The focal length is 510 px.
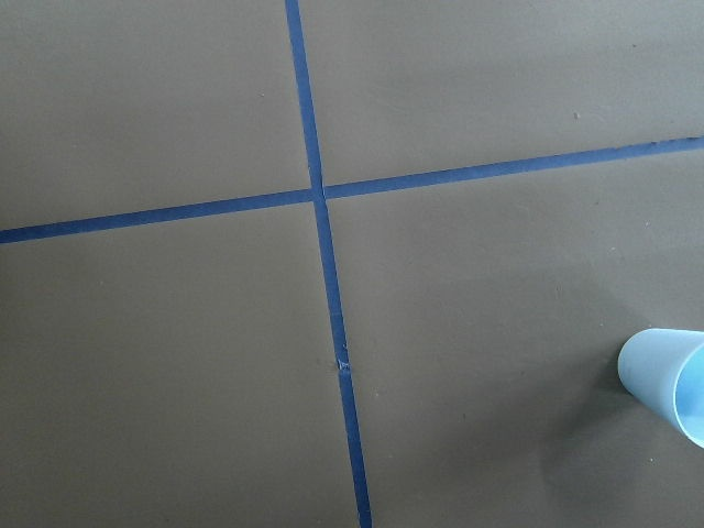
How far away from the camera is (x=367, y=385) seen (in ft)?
1.295

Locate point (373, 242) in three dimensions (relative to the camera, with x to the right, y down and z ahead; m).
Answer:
(0.016, -0.019, 0.392)

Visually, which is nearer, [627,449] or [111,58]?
[111,58]

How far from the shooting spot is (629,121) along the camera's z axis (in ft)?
1.307

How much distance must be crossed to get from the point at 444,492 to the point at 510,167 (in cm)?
25.8

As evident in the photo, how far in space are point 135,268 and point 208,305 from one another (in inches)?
2.37

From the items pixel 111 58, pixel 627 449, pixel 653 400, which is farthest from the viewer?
pixel 627 449

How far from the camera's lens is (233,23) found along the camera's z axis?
1.255ft

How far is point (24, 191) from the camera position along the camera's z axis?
378 millimetres

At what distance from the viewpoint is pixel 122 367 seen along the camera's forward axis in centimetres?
38.5

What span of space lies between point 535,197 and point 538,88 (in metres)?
0.084

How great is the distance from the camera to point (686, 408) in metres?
0.381

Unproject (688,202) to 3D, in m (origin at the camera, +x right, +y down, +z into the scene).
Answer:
(0.265, -0.051, 0.402)

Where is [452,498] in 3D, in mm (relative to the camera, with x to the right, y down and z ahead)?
(78, 181, 400)

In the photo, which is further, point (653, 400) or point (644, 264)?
point (644, 264)

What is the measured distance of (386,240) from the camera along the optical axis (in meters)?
0.392

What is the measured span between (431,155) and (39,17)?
30.9 centimetres

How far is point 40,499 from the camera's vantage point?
0.384m

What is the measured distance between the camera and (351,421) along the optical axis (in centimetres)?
39.5

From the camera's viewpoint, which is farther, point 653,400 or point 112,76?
point 112,76

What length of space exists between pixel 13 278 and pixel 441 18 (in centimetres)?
37.7

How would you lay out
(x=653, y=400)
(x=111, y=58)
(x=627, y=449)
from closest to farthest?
(x=653, y=400), (x=111, y=58), (x=627, y=449)

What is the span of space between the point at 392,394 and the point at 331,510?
102mm
